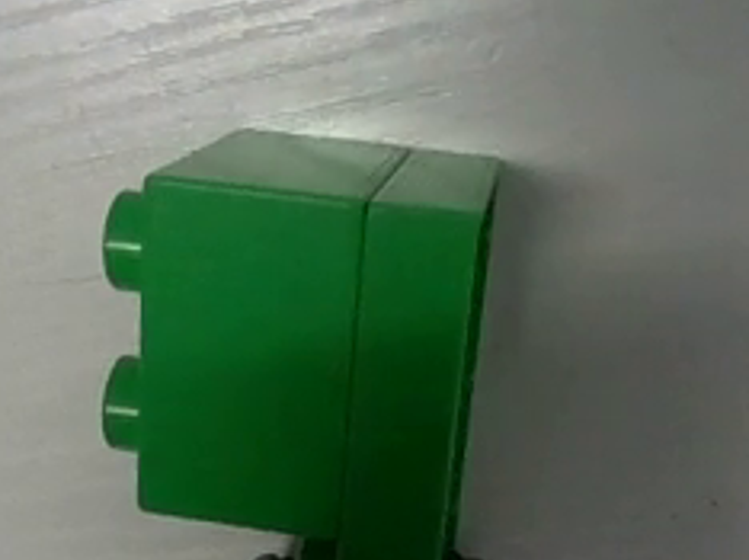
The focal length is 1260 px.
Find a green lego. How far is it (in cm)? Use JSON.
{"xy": [305, 273], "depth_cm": 10.6}
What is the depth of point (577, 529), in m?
0.15
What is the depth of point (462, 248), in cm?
10.5
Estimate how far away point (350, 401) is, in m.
0.11
